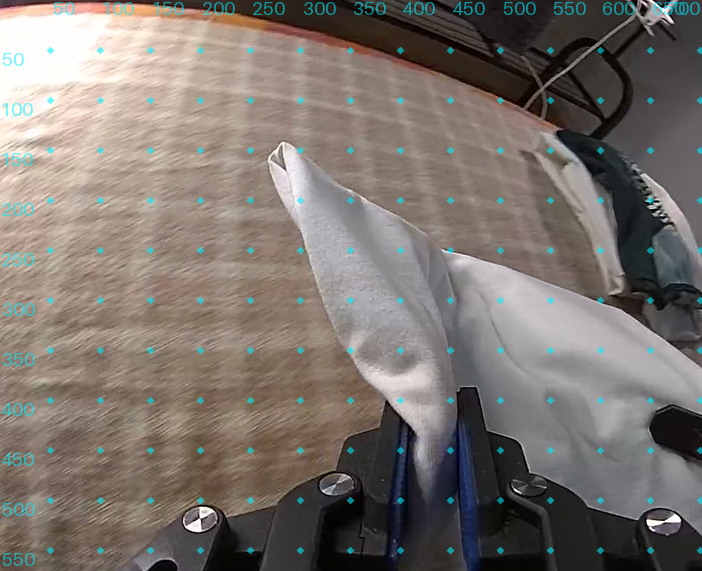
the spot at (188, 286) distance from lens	21 cm
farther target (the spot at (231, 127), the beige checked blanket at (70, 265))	The spot at (231, 127)
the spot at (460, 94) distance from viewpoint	44 cm
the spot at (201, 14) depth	35 cm
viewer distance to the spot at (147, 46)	30 cm
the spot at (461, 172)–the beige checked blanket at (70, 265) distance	30 cm
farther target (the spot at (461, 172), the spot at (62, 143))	The spot at (461, 172)
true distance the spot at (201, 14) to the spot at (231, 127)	17 cm
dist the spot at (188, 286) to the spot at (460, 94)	36 cm
